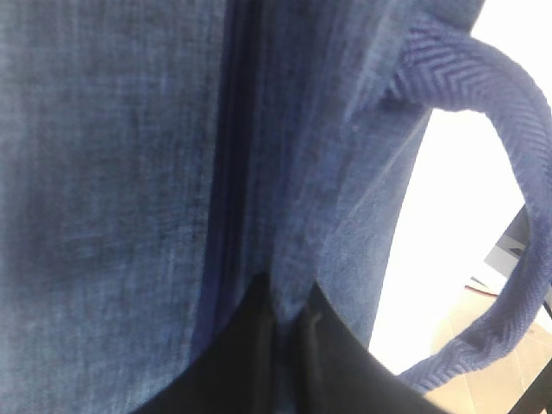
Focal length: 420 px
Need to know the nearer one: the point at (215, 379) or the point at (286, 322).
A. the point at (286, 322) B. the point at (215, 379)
B.

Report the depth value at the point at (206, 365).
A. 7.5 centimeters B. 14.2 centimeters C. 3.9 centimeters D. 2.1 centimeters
A.

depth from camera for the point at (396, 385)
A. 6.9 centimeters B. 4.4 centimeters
A.

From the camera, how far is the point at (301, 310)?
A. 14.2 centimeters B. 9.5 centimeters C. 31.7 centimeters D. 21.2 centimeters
B.

